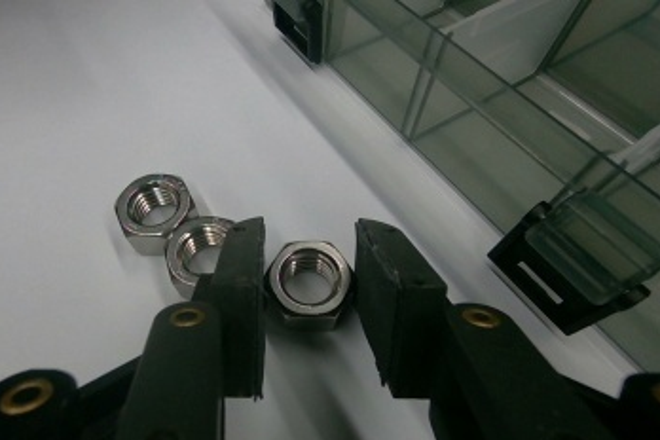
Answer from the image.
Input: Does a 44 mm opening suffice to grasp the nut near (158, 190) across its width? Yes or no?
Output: yes
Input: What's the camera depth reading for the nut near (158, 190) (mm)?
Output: 123
